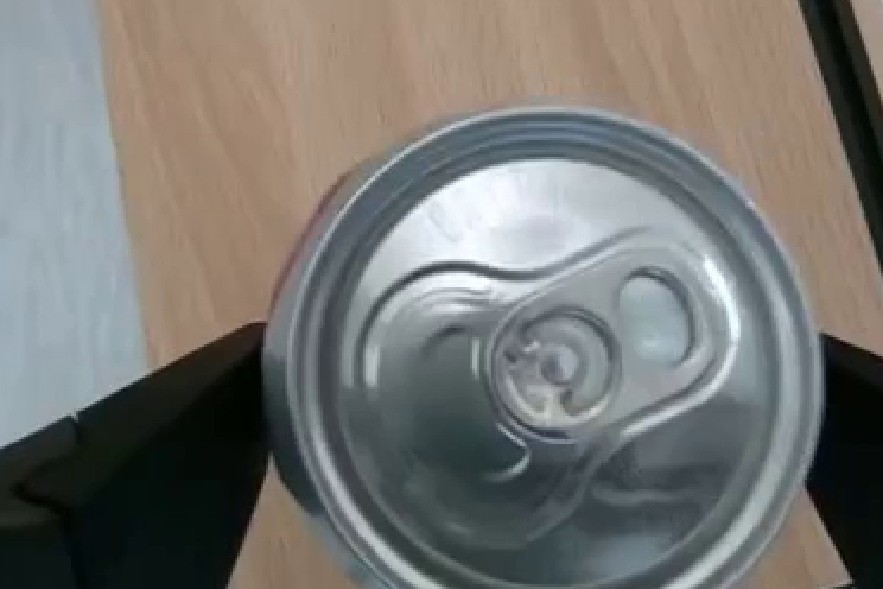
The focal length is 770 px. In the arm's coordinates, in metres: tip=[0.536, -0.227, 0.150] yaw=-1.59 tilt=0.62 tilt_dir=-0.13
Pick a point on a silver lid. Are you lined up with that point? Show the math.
Silver lid: at (542, 366)
Spot straight below the gripper: (530, 359)
Offset right in the image ≈ -0.002 m
Offset up in the image ≈ -0.003 m
Image right, in the arm's axes = (cos(yaw), sin(yaw)) = (cos(-1.59), sin(-1.59)) = (-0.019, -1.000)
Image up, in the arm's axes = (-sin(yaw), cos(yaw)) = (1.000, -0.019)
Move = offset right · image right + offset up · image up = -0.002 · (-0.019, -1.000) + (-0.003) · (1.000, -0.019) = (-0.003, 0.002) m
New position = tip + move = (0.536, -0.227) + (-0.003, 0.002) = (0.533, -0.225) m
Length of the move = √((-0.003)² + 0.002²) = 0.004 m
Lined up (within 0.02 m)? 0.004 < 0.02, so yes
